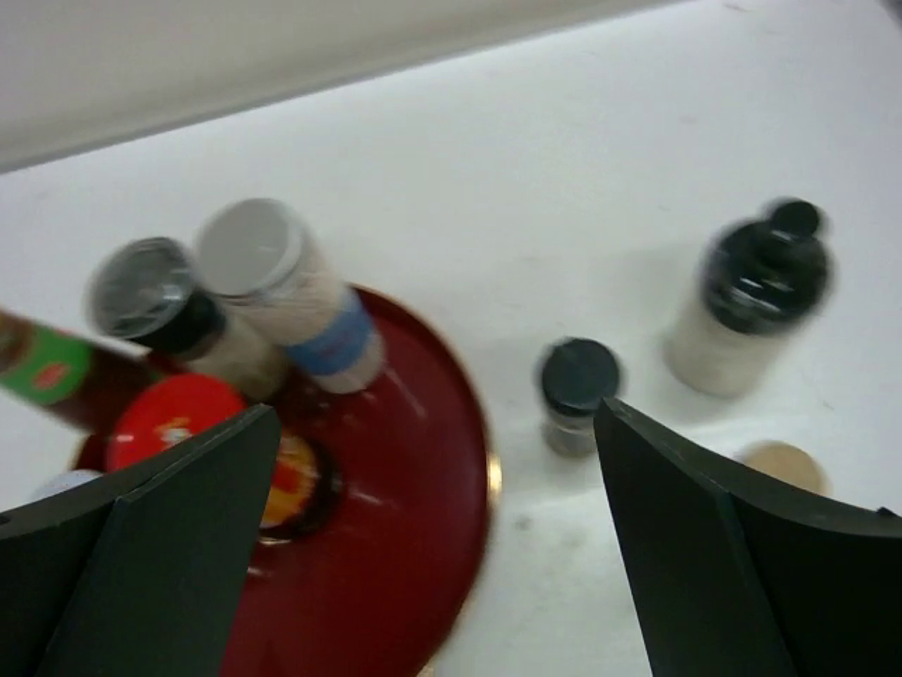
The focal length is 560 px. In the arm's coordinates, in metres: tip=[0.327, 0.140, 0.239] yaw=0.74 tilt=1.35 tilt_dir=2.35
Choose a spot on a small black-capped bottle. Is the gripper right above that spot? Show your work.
Small black-capped bottle: at (765, 271)
Where the gripper would land: (518, 533)
Offset right in the picture ≈ 0.132 m
Offset up in the picture ≈ 0.093 m
Picture right, in the arm's axes = (cos(yaw), sin(yaw)) = (cos(0.74), sin(0.74)) = (0.738, 0.674)
Picture up, in the arm's axes = (-sin(yaw), cos(yaw)) = (-0.674, 0.738)
Move = offset right · picture right + offset up · picture up = 0.132 · (0.738, 0.674) + 0.093 · (-0.674, 0.738) = (0.035, 0.158) m
New position = tip + move = (0.327, 0.140) + (0.035, 0.158) = (0.362, 0.298) m
Distance to move = √(0.035² + 0.158²) = 0.162 m
Lined up (within 0.02 m)? 0.162 ≥ 0.02, so no
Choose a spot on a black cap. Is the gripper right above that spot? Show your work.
Black cap: at (581, 373)
Where the gripper would land: (518, 533)
Offset right in the picture ≈ 0.044 m
Offset up in the picture ≈ 0.057 m
Picture right, in the arm's axes = (cos(yaw), sin(yaw)) = (cos(0.74), sin(0.74)) = (0.738, 0.674)
Picture up, in the arm's axes = (-sin(yaw), cos(yaw)) = (-0.674, 0.738)
Move = offset right · picture right + offset up · picture up = 0.044 · (0.738, 0.674) + 0.057 · (-0.674, 0.738) = (-0.006, 0.072) m
New position = tip + move = (0.327, 0.140) + (-0.006, 0.072) = (0.321, 0.212) m
Distance to move = √((-0.006)² + 0.072²) = 0.072 m
Lined up (within 0.02 m)? 0.072 ≥ 0.02, so no
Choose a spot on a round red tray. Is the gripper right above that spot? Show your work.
Round red tray: at (358, 598)
Where the gripper would land: (518, 533)
Offset right in the picture ≈ -0.101 m
Offset up in the picture ≈ -0.035 m
Picture right, in the arm's axes = (cos(yaw), sin(yaw)) = (cos(0.74), sin(0.74)) = (0.738, 0.674)
Picture up, in the arm's axes = (-sin(yaw), cos(yaw)) = (-0.674, 0.738)
Move = offset right · picture right + offset up · picture up = -0.101 · (0.738, 0.674) + (-0.035) · (-0.674, 0.738) = (-0.051, -0.094) m
New position = tip + move = (0.327, 0.140) + (-0.051, -0.094) = (0.276, 0.046) m
Distance to move = √((-0.051)² + (-0.094)²) = 0.107 m
Lined up (within 0.02 m)? 0.107 ≥ 0.02, so no
